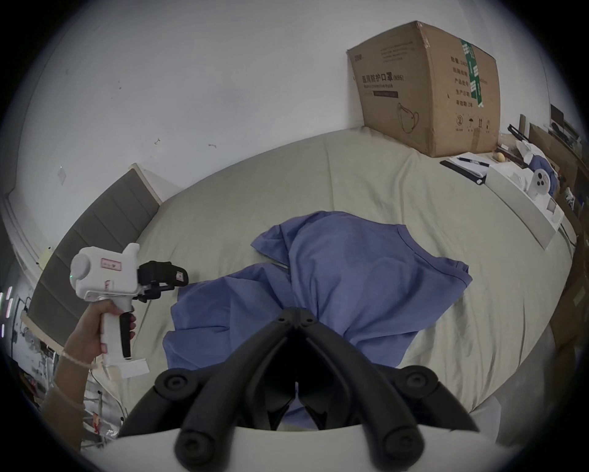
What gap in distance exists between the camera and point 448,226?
251 millimetres

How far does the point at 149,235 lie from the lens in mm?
675

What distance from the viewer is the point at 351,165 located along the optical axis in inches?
20.01

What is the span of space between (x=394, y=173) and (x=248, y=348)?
51.4 cm

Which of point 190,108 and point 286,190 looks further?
point 190,108

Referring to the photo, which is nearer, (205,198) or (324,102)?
(205,198)

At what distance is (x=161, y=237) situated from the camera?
0.586 meters

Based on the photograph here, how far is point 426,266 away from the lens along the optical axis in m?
0.203

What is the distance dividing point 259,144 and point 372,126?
0.658 m

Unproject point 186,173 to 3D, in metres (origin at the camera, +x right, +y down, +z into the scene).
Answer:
(-0.706, -0.412, 0.964)

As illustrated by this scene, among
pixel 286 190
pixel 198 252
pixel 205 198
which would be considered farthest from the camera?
pixel 205 198

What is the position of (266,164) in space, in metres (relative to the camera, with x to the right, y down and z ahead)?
(-0.125, -0.321, 0.737)

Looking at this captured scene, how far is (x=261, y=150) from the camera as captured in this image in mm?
946

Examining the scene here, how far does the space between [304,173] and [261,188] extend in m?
0.150

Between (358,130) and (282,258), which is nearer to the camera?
(282,258)

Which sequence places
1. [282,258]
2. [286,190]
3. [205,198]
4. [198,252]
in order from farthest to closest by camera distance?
[205,198] > [286,190] > [198,252] > [282,258]

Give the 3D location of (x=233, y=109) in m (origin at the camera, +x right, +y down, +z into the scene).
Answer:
(-0.337, -0.700, 0.763)

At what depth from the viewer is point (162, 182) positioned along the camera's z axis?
37.85 inches

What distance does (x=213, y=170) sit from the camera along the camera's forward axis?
98.4 centimetres

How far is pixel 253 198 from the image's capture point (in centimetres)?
53.5

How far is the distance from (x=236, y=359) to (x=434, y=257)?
0.286 meters

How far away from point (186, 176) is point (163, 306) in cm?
95.4

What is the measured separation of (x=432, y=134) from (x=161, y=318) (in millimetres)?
933
